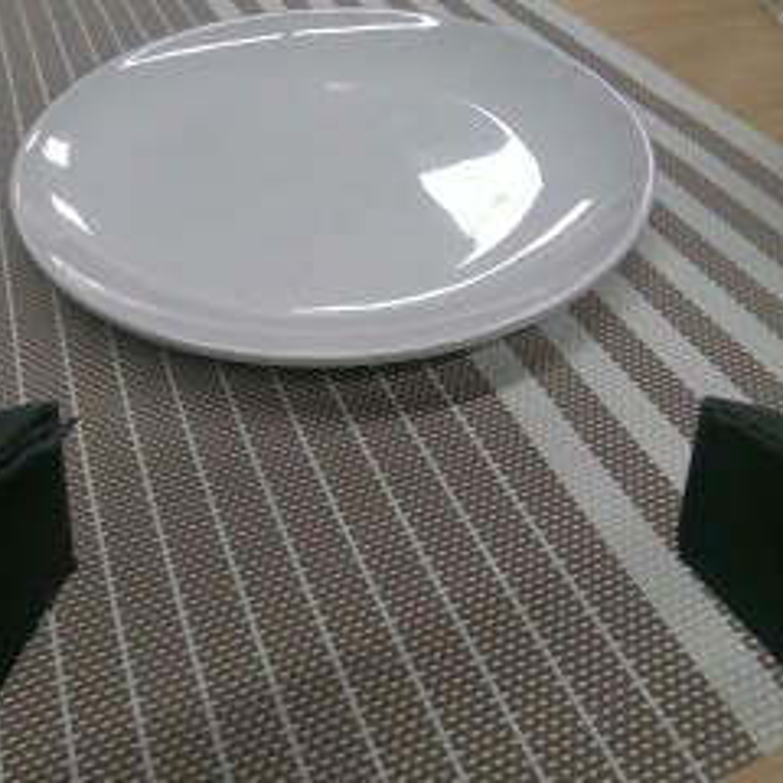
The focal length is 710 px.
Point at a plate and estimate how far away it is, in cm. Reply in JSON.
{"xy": [327, 174], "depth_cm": 23.8}
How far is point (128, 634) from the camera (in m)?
0.14
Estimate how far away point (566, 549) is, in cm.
15.0
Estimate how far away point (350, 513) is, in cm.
15.9
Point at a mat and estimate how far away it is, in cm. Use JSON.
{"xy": [340, 552], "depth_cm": 15.2}
